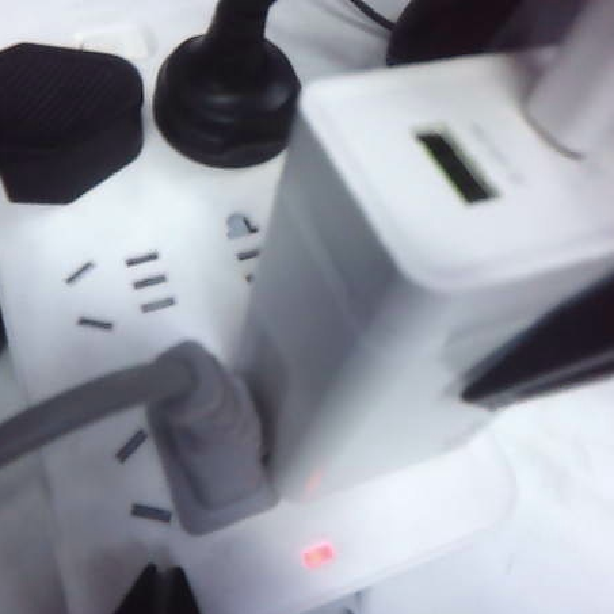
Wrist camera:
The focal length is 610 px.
Q1. Is the gripper lined up with the socket to within 1.4 inches? Answer in JSON.
A1. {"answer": true}

Q2. Is the gripper to the left of the black plug at column 56, row 117 in the image? Answer in JSON.
A2. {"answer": false}

Q3. what move, relative to the hand itself, reaches the grey plug at column 205, row 442
(Unit: inches) Answer in JSON. Positive means right and down and forward.
A3. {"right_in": 0.2, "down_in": -0.7, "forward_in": 0.4}

